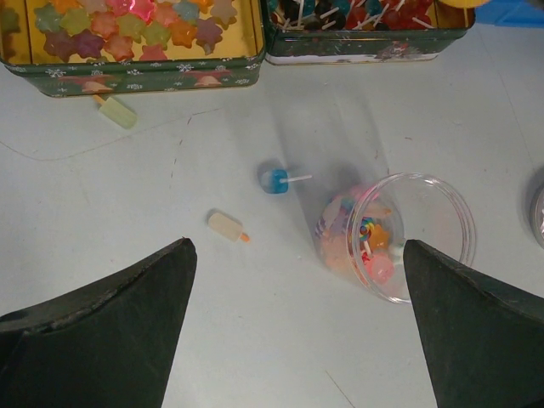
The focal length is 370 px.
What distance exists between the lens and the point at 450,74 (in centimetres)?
33.6

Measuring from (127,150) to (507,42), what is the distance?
14.66 inches

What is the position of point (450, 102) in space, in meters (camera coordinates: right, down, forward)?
(0.170, -0.097, 0.334)

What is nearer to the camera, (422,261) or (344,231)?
(422,261)

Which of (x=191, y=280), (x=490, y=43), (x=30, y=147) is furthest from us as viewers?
(x=490, y=43)

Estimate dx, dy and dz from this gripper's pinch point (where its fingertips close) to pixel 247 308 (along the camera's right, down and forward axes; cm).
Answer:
(-2.9, 6.7, 15.1)

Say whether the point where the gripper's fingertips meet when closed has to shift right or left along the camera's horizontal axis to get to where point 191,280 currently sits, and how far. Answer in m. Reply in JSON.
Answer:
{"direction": "left", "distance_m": 0.042}

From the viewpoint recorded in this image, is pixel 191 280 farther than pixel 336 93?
No

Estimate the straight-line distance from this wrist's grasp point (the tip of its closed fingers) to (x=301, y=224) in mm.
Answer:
161

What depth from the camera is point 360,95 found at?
32.3cm

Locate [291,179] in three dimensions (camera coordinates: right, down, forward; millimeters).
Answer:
(16, -20, 305)

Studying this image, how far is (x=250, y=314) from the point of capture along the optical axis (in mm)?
300

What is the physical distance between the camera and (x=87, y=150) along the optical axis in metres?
0.292

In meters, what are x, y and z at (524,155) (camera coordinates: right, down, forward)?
(0.250, -0.048, 0.341)

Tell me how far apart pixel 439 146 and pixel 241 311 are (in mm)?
232

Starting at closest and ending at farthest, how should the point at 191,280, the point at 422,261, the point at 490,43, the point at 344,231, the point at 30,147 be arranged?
1. the point at 422,261
2. the point at 191,280
3. the point at 344,231
4. the point at 30,147
5. the point at 490,43

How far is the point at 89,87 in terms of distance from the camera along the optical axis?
27.8cm

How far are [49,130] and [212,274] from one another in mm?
165

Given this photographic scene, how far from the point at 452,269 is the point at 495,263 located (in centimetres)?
28.4

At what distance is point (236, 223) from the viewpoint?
0.994 ft

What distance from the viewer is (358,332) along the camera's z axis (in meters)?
0.311

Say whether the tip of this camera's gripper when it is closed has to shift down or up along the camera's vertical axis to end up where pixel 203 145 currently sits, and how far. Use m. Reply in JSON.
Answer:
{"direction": "up", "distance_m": 0.065}

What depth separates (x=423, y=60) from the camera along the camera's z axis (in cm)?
33.3

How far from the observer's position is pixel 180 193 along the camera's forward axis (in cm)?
29.9

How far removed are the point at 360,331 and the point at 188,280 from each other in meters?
0.215

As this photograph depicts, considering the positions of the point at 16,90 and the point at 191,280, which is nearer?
the point at 191,280

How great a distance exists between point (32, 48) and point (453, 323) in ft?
1.081
